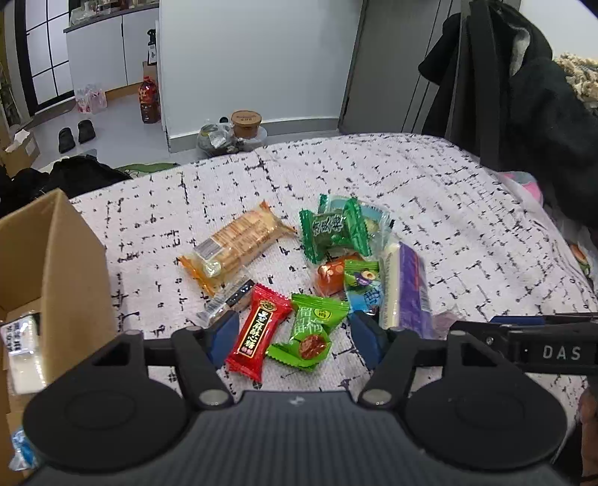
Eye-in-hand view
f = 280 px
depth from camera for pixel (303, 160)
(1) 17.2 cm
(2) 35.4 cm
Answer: 2
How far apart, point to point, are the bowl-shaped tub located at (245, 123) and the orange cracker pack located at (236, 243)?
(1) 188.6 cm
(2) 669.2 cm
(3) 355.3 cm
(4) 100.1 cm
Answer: 4
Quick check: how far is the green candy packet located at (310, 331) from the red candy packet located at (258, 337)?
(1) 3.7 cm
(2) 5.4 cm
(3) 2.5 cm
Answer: 1
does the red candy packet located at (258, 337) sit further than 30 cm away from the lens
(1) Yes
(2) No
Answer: 2
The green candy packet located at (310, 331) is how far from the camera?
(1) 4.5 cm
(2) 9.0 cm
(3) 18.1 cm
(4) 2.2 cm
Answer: 3
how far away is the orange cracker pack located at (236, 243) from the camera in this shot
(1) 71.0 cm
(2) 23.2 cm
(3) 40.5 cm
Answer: 2
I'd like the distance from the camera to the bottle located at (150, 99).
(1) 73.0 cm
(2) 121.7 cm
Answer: 2
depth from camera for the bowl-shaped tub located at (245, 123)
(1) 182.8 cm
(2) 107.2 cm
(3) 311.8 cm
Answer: 2
